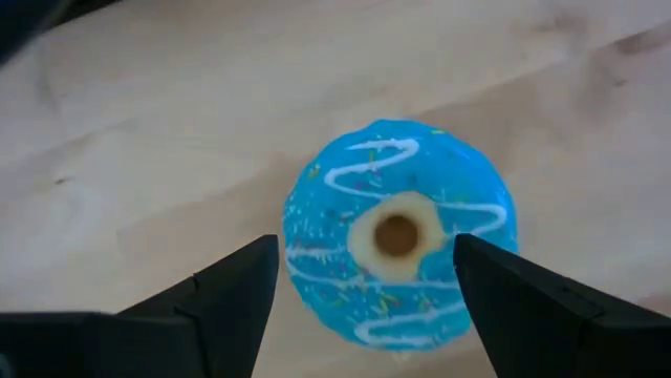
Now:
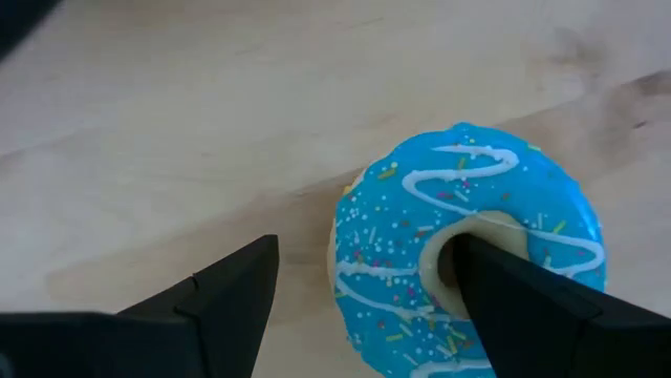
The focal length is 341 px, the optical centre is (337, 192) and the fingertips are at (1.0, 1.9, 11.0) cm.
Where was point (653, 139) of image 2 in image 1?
[633, 96]
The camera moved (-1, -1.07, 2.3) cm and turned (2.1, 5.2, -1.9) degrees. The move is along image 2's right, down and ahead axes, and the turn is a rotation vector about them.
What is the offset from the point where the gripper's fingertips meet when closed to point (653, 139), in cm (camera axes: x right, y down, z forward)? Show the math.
In image 1: (633, 96)
Lens distortion: small
Without the rotation = (633, 96) rotated by (-2.1, -5.2, 1.9) degrees = (583, 124)
Parallax in x = 583 - 653 = -70 px
Pixels from centre = 583 - 337 = 246 px
Depth = (focal length × move right - pixels from centre × move ahead) / parallax = (341 × (-1) - 246 × 2.3) / (-70) = (-341 - 565.8) / (-70) = -906.8 / (-70) = 13.0 cm
Right of the camera ≈ 12.2 cm
Down from the camera ≈ -2.1 cm
From the fingertips = (right, down, depth) - fingertips = (12.2, -2.1, 13.0) - (1.0, 1.9, 11.0) = (11.2, -4.0, 2.0) cm
Between the fingers? no
